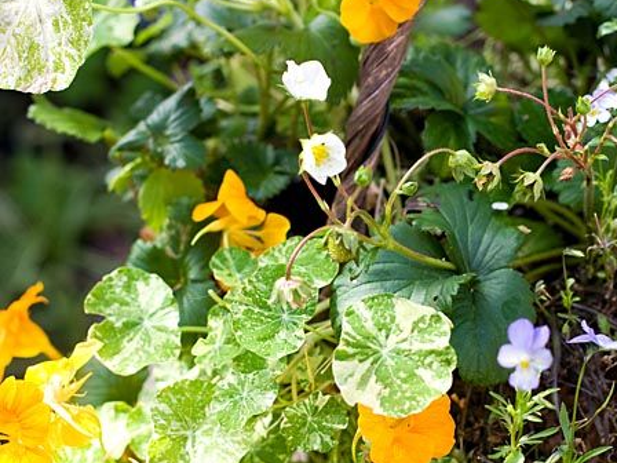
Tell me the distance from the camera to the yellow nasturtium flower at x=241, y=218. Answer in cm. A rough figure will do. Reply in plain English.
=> 85 centimetres from the camera.
